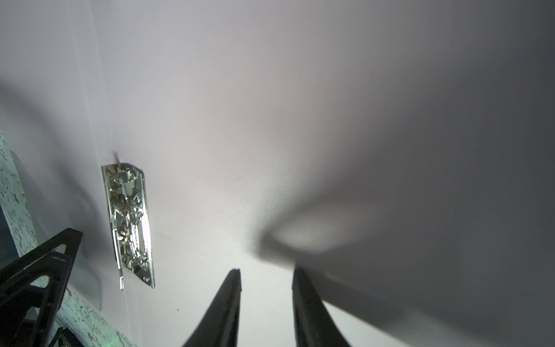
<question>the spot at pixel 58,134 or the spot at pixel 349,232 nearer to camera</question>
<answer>The spot at pixel 349,232 is closest.</answer>
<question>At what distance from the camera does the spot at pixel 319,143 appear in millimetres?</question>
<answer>I'd estimate 72 millimeters.</answer>
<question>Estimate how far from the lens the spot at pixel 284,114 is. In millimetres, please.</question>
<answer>Roughly 74 millimeters from the viewpoint.</answer>
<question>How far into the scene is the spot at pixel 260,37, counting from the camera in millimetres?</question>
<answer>The camera is 70 millimeters from the spot at pixel 260,37.</answer>
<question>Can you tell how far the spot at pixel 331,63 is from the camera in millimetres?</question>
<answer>The spot at pixel 331,63 sits about 63 millimeters away.</answer>
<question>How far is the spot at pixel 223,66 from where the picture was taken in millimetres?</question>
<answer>Estimated at 79 millimeters.</answer>
